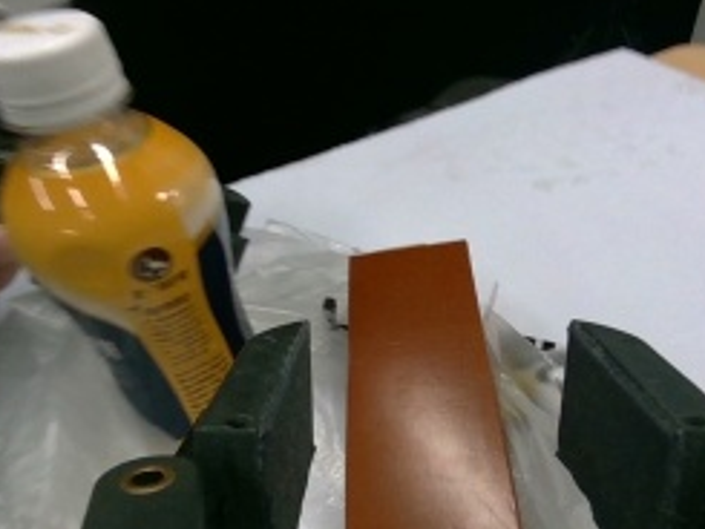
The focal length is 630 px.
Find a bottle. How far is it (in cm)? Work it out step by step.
Pixel: (110, 194)
Edges: (30, 272), (193, 145)
Size in pixels = sqrt((193 - 30)^2 + (272 - 145)^2) = 207 px
Real size: about 5.6 cm
Distance from the camera = focal length * real size / size in pixels = 630 * 5.6 / 207 = 17.0 cm
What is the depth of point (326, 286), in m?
0.278
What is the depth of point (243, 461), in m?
0.071
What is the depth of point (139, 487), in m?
0.067
